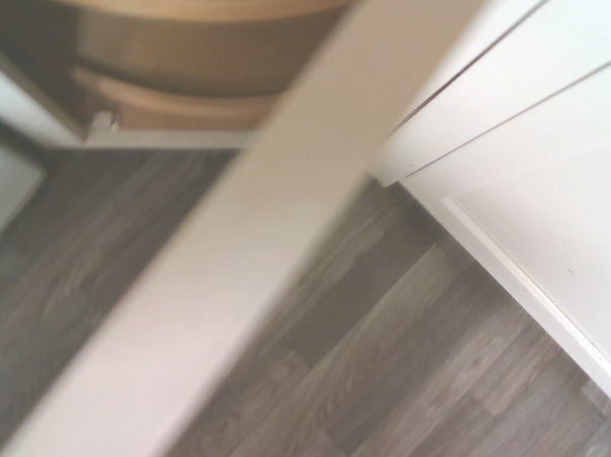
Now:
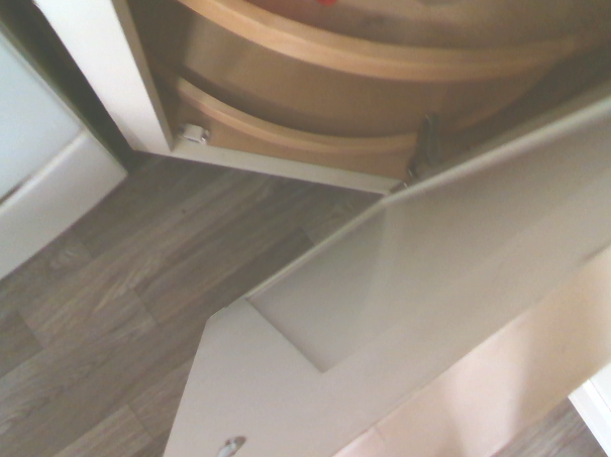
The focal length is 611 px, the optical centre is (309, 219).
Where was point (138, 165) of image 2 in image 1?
[61, 165]
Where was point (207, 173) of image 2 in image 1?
[133, 159]
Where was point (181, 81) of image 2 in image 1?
[75, 69]
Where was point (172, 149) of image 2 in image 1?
[84, 140]
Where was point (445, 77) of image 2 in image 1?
[301, 10]
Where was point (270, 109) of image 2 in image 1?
[175, 82]
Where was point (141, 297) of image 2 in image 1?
[88, 294]
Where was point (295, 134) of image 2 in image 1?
[201, 103]
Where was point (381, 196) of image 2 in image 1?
hidden
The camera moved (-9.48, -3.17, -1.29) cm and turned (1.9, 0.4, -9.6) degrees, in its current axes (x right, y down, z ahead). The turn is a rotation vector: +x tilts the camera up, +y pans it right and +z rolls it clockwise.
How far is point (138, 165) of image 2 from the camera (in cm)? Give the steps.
In image 1: (61, 165)
Lens distortion: small
With the camera's turn undone = (61, 165) rotated by (-1.9, -0.4, 9.6) degrees = (68, 144)
Shift in x = 68 − 138 = -70 px
Pixels from centre = 68 − 309 = -241 px
Depth = (focal length × move right − pixels from centre × move ahead) / shift = (611 × (-9.48) − (-241) × (-1.29)) / (-70) = (-5792.28 − 310.89) / (-70) = -6103.17 / (-70) = 87.2 cm
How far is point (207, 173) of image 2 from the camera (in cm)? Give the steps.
In image 1: (133, 159)
Lens distortion: small
With the camera's turn undone = (133, 159) rotated by (-1.9, -0.4, 9.6) degrees = (140, 150)
Shift in x = 140 − 207 = -67 px
Pixels from centre = 140 − 309 = -169 px
Depth = (focal length × move right − pixels from centre × move ahead) / shift = (611 × (-9.48) − (-169) × (-1.29)) / (-67) = (-5792.28 − 218.01) / (-67) = -6010.29 / (-67) = 89.7 cm
